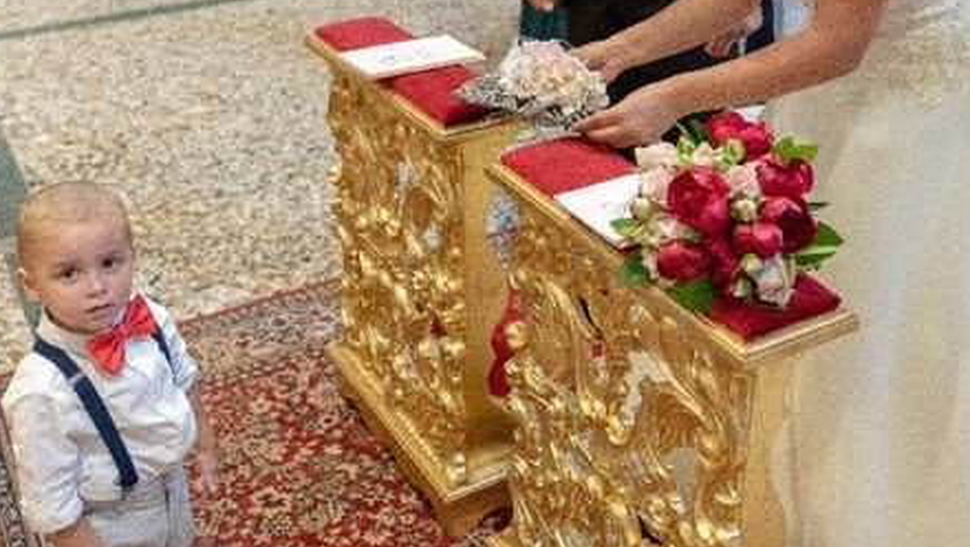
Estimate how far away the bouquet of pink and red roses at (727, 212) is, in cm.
137.7
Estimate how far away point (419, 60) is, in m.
2.281
